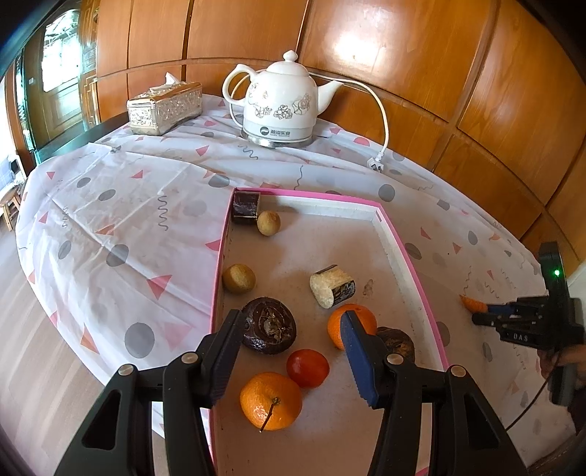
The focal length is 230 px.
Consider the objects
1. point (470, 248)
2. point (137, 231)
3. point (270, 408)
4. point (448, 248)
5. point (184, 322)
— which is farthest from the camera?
point (470, 248)

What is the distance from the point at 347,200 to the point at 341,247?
0.06 metres

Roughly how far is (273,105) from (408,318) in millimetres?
380

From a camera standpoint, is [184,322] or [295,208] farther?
[295,208]

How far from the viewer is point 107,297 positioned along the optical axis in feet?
0.52

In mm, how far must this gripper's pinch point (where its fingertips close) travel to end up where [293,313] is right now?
58

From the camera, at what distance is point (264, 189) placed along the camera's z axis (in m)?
0.25

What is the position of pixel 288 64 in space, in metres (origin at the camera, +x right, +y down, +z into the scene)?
(-0.004, -0.350, 0.303)

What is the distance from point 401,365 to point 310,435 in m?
0.11

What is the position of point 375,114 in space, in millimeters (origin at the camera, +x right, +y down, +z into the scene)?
(190, -317, 408)

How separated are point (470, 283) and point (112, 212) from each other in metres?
0.53

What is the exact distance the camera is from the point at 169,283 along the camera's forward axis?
182 millimetres

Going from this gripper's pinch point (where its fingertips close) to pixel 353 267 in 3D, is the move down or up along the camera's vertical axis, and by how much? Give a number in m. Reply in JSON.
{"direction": "up", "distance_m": 0.022}

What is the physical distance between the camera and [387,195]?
33.6cm

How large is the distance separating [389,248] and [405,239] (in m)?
0.06

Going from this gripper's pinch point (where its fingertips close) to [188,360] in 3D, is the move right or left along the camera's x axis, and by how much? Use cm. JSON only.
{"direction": "left", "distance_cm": 3.8}

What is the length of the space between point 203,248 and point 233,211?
48 millimetres

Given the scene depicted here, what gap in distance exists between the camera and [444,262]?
0.28 meters

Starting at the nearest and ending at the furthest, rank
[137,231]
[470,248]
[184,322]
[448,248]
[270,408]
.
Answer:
[270,408]
[184,322]
[137,231]
[448,248]
[470,248]

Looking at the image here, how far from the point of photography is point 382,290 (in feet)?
0.72

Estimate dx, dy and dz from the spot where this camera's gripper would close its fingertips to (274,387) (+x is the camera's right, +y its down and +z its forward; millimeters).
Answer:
(-10, 44, -13)

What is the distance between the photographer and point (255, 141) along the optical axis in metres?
0.40

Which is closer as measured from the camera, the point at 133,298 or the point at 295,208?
the point at 133,298

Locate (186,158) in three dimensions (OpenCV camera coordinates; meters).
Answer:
(-0.178, -0.164, 0.327)

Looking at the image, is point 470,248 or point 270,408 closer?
point 270,408

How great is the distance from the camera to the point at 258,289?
0.20 metres

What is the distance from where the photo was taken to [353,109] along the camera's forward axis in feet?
1.38
